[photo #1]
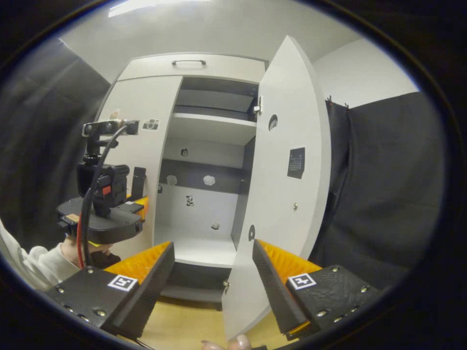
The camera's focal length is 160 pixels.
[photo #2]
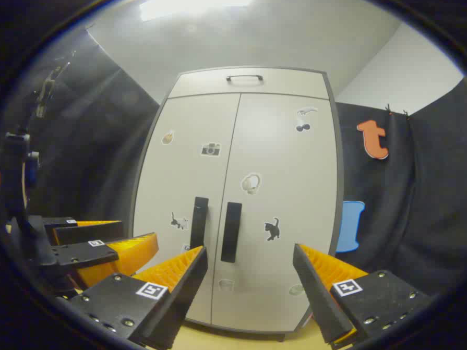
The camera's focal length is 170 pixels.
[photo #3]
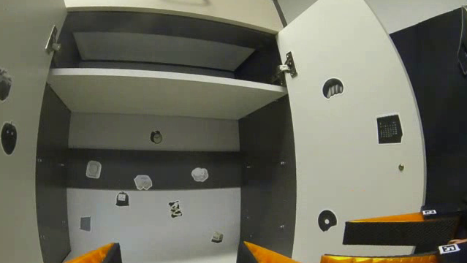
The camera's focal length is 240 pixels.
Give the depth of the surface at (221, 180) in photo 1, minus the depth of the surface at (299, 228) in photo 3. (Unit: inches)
8.8
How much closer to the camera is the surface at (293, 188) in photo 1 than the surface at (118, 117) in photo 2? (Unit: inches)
25.2
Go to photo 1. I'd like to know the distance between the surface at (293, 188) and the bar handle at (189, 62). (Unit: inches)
20.4
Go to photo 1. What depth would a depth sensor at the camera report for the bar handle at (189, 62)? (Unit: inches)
14.3
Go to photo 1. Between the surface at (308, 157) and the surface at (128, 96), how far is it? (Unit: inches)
19.6
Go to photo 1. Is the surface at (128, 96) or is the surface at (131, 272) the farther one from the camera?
surface at (128, 96)
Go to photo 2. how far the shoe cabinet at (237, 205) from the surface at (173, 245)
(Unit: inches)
8.1
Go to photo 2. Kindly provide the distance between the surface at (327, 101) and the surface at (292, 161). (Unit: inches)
9.3
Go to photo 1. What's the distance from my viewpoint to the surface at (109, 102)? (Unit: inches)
12.5
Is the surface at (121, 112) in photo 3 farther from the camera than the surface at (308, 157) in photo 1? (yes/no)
Yes.
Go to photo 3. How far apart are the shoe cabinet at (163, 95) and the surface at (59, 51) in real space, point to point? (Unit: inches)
9.6
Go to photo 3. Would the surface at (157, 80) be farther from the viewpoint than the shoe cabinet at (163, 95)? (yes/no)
No.
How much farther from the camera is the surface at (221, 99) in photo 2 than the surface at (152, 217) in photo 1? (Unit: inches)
4.5
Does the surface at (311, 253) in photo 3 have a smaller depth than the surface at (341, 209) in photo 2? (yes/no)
No.
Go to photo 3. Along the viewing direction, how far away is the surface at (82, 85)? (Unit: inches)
14.1
